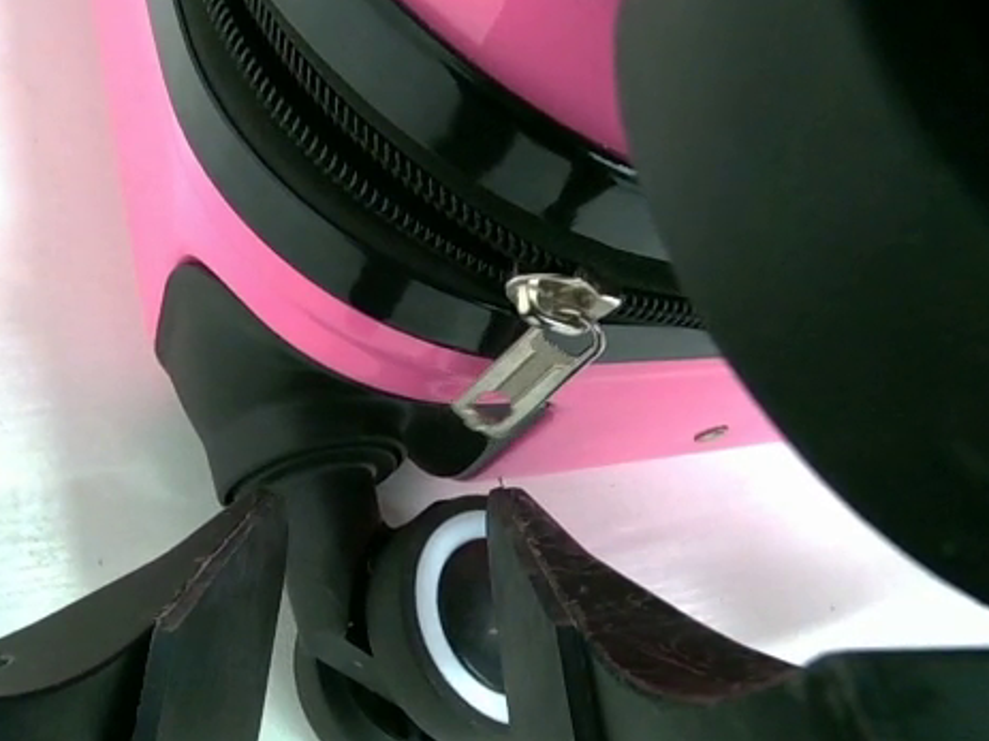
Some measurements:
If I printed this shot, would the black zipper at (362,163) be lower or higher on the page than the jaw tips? higher
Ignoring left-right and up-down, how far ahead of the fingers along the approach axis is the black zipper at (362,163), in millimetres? 24 mm
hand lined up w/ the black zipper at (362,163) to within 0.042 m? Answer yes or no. no
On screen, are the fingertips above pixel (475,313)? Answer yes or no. no
